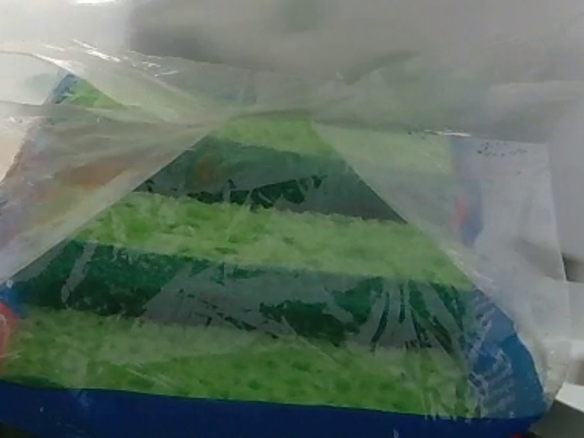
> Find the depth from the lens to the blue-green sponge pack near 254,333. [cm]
Maybe 7.1 centimeters.
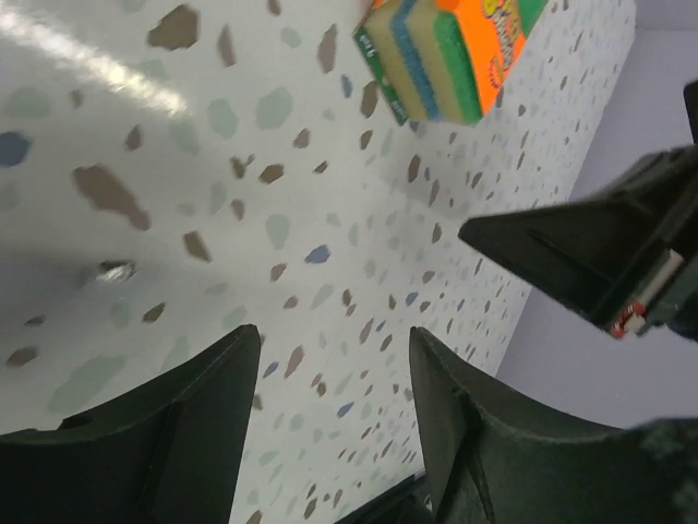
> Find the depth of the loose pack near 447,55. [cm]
Maybe 19.5 centimeters.
